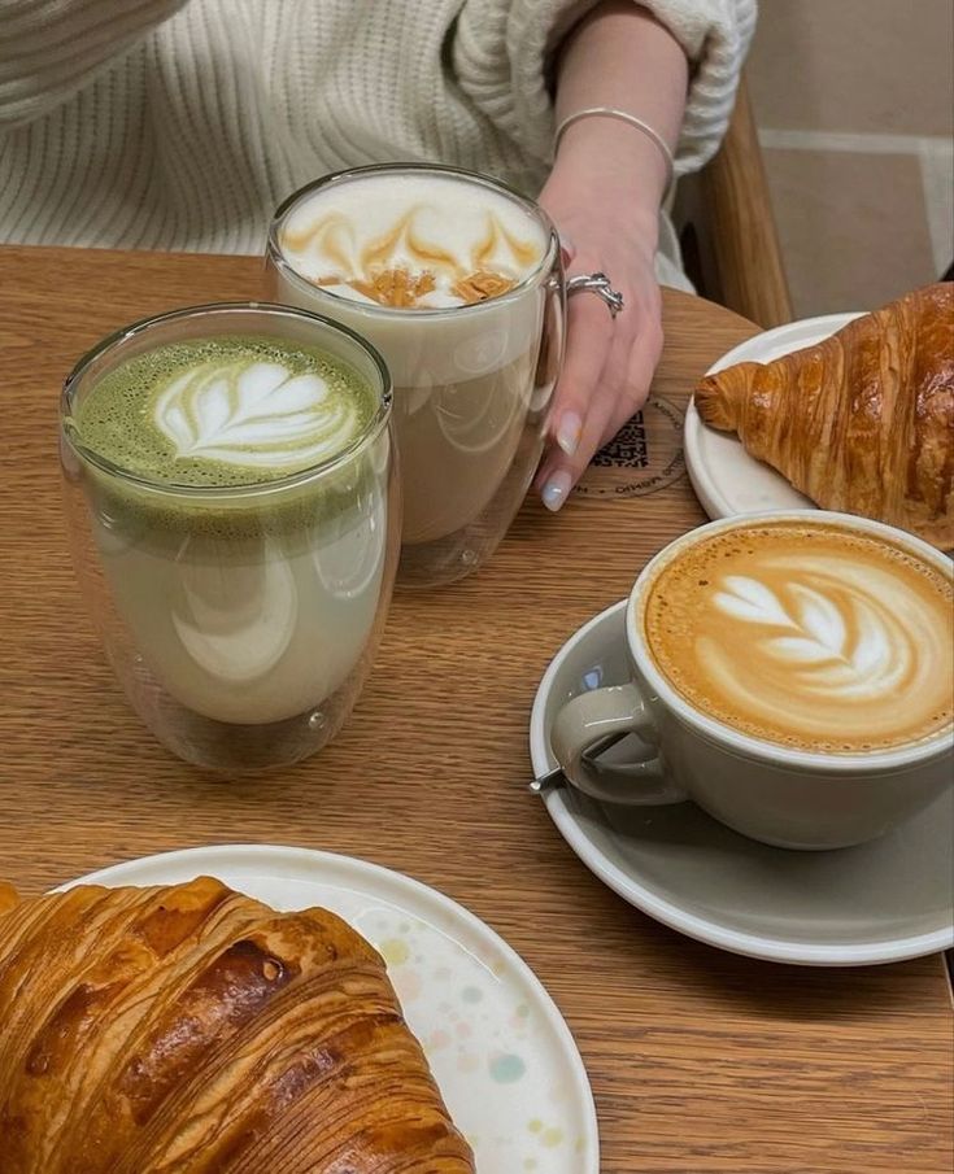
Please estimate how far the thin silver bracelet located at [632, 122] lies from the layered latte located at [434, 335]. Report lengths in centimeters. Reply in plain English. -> The layered latte located at [434, 335] lies at a distance from the thin silver bracelet located at [632, 122] of about 24.6 centimeters.
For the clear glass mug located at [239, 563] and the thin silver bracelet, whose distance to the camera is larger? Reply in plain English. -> Checking the clear glass mug located at [239, 563] against the thin silver bracelet, the farther from the camera turns out to be the thin silver bracelet.
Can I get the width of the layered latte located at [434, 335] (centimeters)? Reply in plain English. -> The breadth of the layered latte located at [434, 335] is about 7.6 centimeters.
